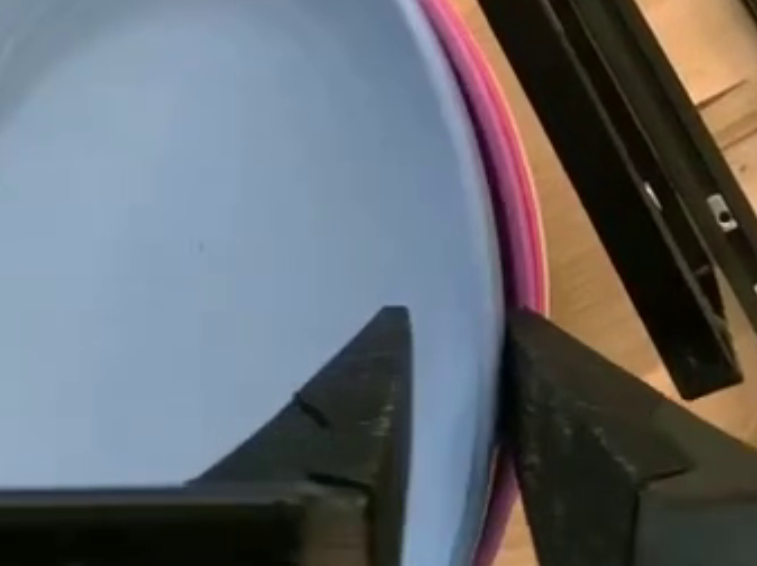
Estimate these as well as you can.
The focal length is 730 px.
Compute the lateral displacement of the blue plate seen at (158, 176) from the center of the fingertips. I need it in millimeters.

left 65

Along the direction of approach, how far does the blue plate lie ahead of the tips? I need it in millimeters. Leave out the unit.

64

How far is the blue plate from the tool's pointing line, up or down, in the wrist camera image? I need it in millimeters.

up 4

